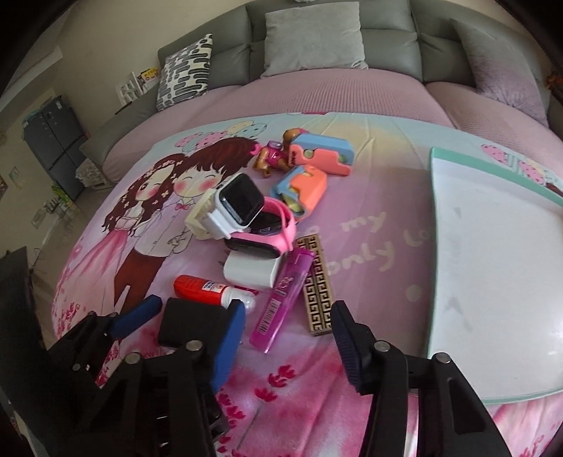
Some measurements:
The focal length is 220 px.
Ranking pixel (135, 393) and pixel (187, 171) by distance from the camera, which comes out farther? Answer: Pixel (187, 171)
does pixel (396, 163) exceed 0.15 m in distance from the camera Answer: Yes
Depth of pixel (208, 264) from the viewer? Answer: 0.201 m
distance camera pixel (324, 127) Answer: 0.296 m
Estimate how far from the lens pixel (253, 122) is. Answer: 0.366 m
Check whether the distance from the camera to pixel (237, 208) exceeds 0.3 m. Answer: No
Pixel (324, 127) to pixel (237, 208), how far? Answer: 0.239 m
